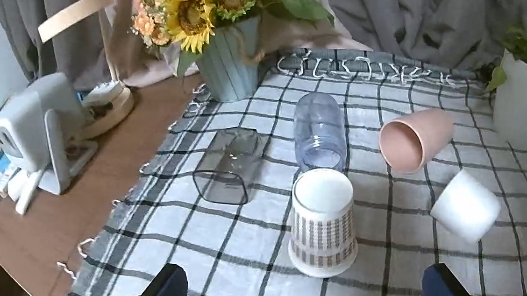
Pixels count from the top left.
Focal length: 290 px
Which of the pink cup at [428, 136] or the patterned cup at [322, 241] could be slid right, as the camera sees it, without getting any closer to the other?
=> The pink cup.
To move the view from the patterned cup at [322, 241] over to the pink cup at [428, 136], should the frame pan left or right?
=> Right.
